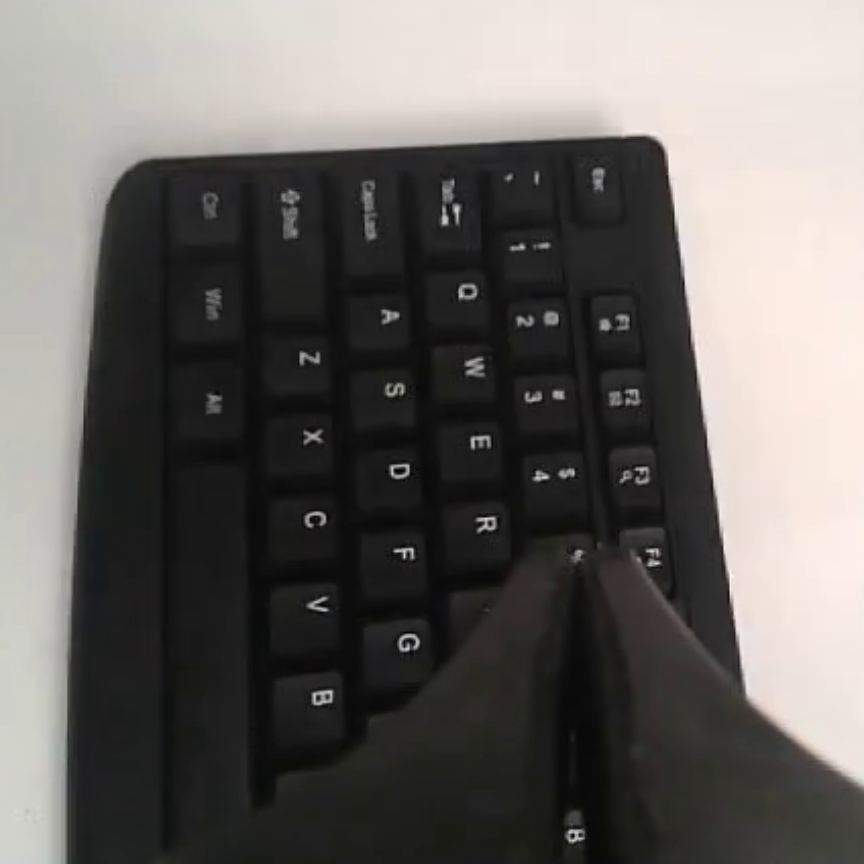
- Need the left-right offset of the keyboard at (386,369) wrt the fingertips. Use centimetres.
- Left by 4.1 centimetres
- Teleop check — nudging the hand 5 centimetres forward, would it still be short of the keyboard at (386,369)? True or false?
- True
